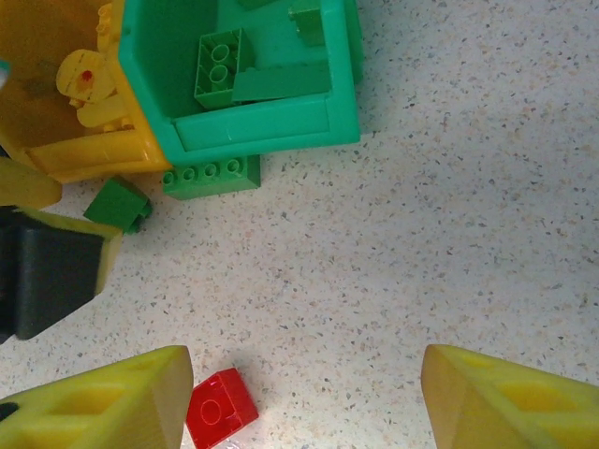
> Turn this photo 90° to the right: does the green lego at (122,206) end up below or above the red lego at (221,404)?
above
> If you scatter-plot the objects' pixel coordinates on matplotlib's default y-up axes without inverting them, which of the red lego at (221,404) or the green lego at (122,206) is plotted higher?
the red lego
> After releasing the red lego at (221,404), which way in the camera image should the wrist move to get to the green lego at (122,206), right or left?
left
